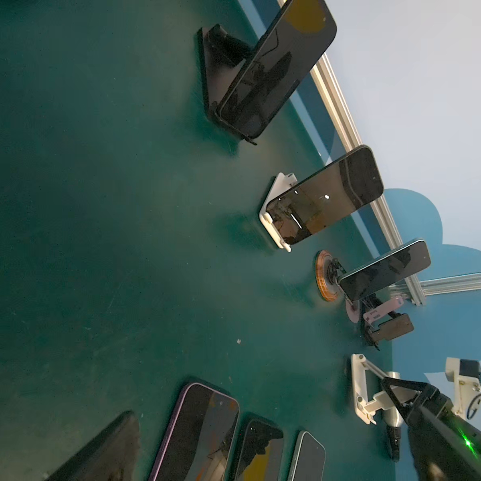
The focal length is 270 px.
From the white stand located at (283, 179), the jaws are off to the left as seen in the photo.
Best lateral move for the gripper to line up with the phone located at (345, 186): right.
